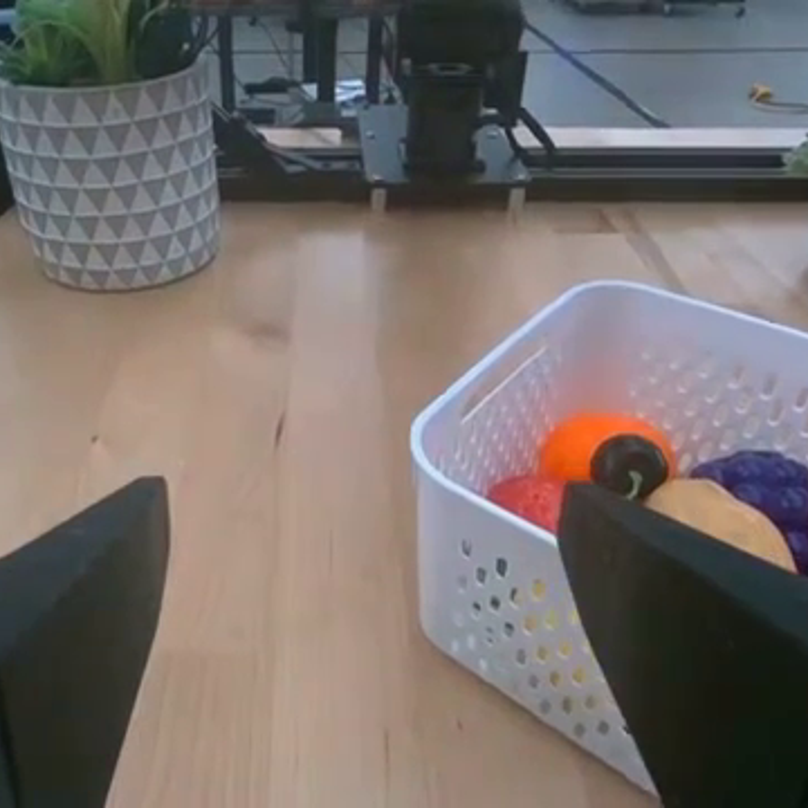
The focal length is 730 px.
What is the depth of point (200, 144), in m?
0.451
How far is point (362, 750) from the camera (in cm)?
22.8
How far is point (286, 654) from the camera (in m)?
0.255
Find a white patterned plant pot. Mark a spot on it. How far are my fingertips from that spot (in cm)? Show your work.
Where the fingertips would meet: pixel (370, 522), depth ≈ 10.9 cm
White patterned plant pot: pixel (106, 144), depth ≈ 41.1 cm
Ahead = object depth − fingertip depth = 41.1 − 10.9 = 30.2 cm
Right of the fingertips ≈ -12.1 cm
Down from the fingertips ≈ -16.3 cm
Distance = √(ahead² + right² + down²) = √(30.2² + (-12.1)² + (-16.3)²) = 36.4 cm
